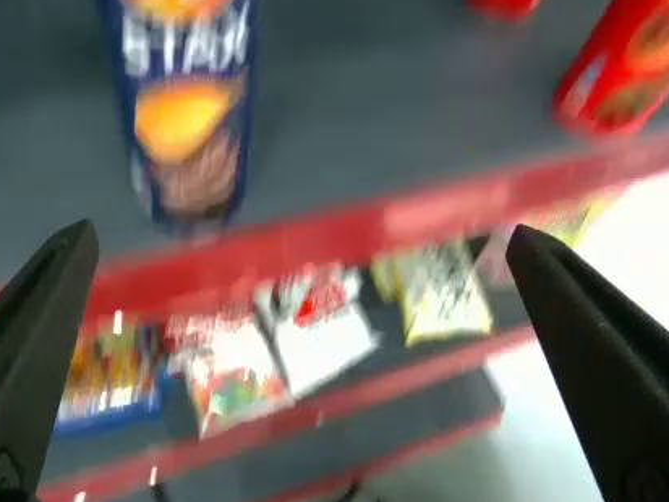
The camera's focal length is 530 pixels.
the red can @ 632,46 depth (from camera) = 35.4 cm.
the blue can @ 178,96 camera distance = 21.2 cm.
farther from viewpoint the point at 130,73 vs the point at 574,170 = The point at 574,170.
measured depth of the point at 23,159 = 30.4 cm.
